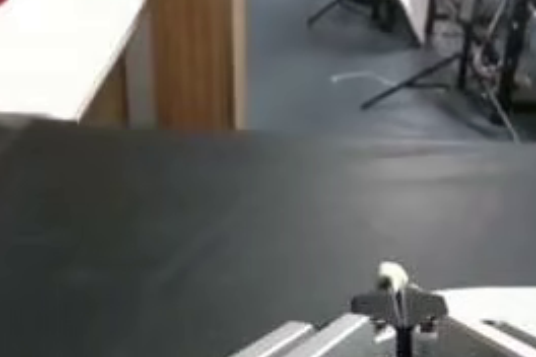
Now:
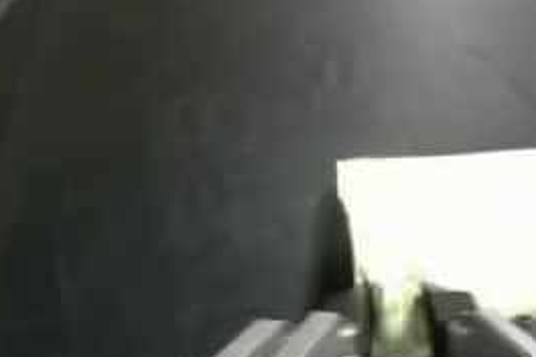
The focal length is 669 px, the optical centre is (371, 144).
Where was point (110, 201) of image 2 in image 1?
out of view
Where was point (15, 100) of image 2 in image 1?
out of view
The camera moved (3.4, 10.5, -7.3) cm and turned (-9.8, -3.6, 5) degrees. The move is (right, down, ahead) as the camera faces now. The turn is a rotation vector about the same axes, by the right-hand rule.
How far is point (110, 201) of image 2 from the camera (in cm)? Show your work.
Match in image 1: out of view, so can't triangulate
Depth by eye ≈ 32.4 cm
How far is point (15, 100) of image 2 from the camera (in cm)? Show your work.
Match in image 1: out of view, so can't triangulate
Depth by eye ≈ 39.6 cm
